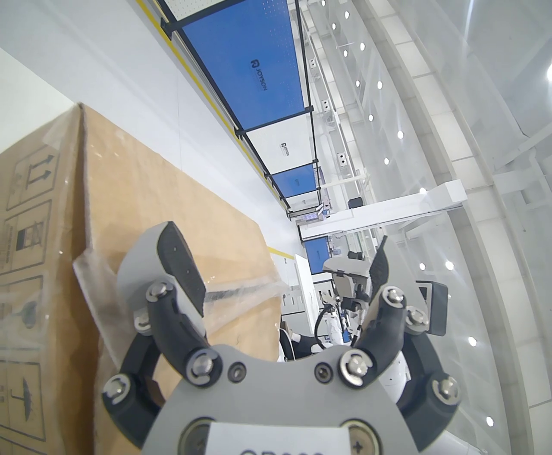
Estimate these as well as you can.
What's the depth to the spot at (305, 77)? Reply in plain English. That's 8.0 ft.
How far away does the spot at (276, 376) sit from the point where this was shot? Reply in plain English. Approximately 0.2 ft.
So how far is the spot at (305, 77) from the spot at (207, 100)? Reply in plain English. ~4.0 ft
